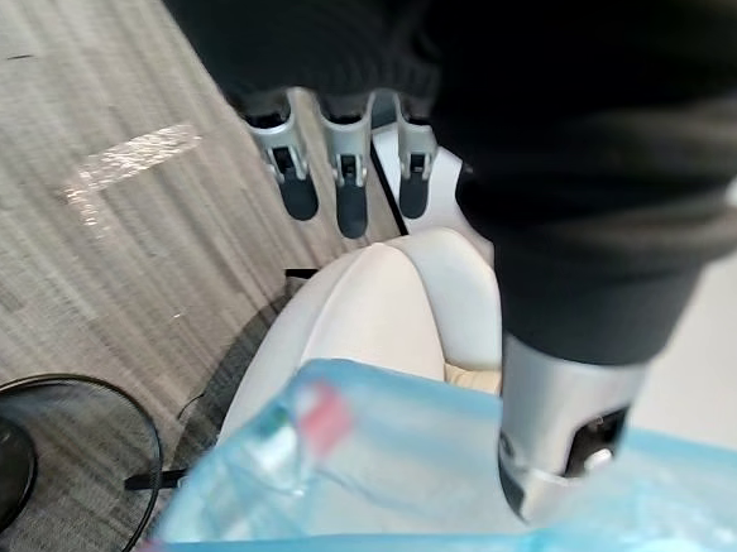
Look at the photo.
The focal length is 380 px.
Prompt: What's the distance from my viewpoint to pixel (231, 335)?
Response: 93.5 centimetres

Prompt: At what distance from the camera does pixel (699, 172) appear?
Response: 4.1 centimetres

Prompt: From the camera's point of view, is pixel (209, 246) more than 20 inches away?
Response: Yes

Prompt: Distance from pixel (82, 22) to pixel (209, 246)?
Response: 46.9 centimetres

